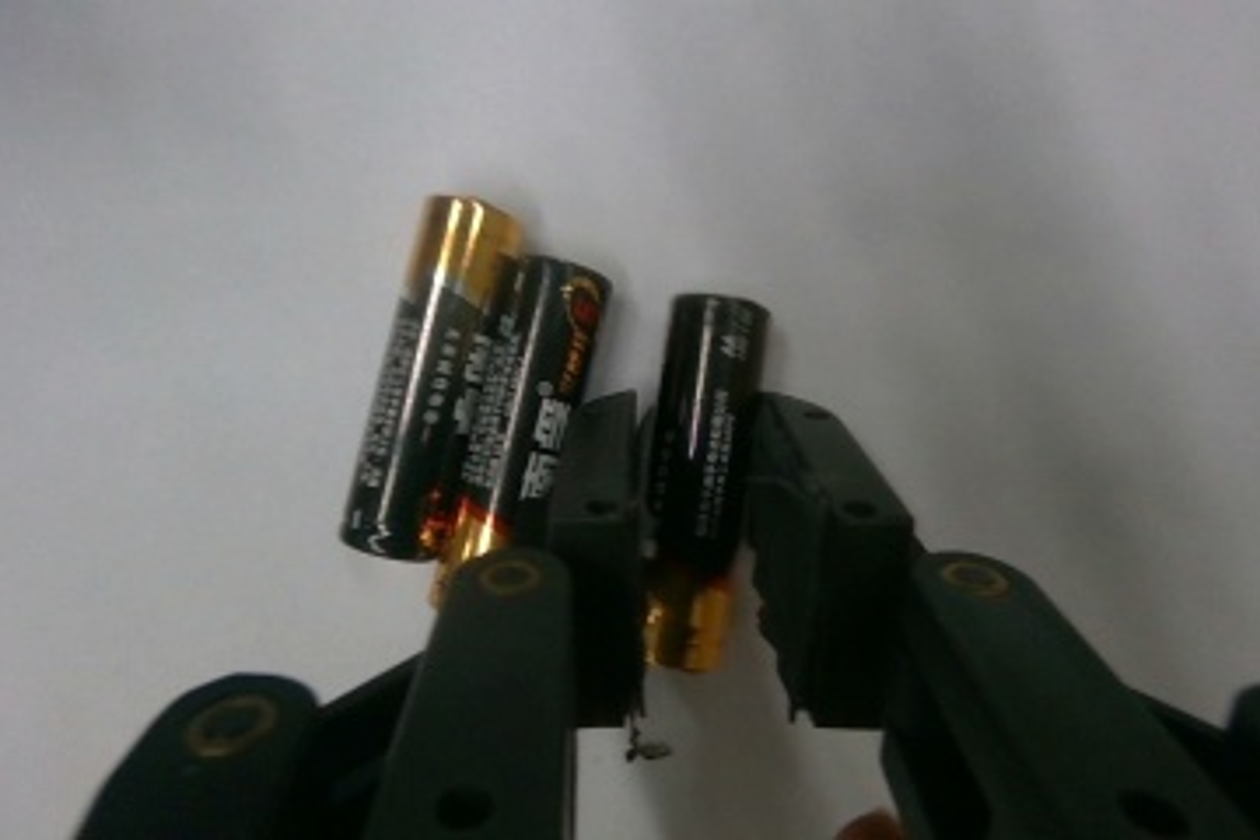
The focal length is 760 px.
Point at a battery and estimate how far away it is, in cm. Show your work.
Pixel: (467, 253)
Edge pixels: (387, 554), (478, 201)
Span in the image = sqrt((478 - 387)**2 + (554 - 201)**2) = 365 px
True span ~ 4.8 cm
Distance = focal length * true span / span in the image = 760 * 4.8 / 365 = 10.0 cm
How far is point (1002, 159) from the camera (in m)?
0.112
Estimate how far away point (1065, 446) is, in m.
0.110
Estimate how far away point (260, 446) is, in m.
0.114
